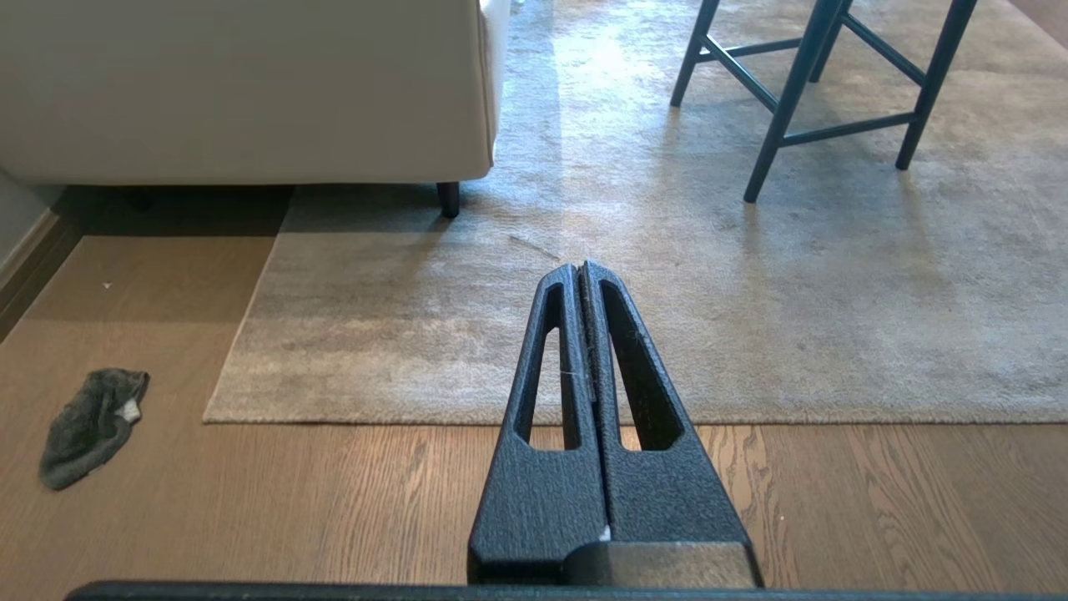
Can you estimate how wide the small dark grey cloth actually is? (Unit: inches) Use a full sentence.
Width-wise, the small dark grey cloth comes in at 4.0 in.
